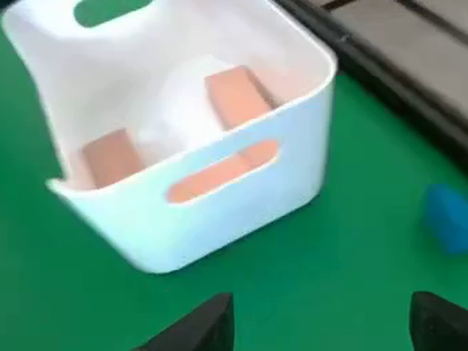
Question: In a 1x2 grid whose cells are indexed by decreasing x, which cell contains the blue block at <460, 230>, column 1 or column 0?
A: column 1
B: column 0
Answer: B

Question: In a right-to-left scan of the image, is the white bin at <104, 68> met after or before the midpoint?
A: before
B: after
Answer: B

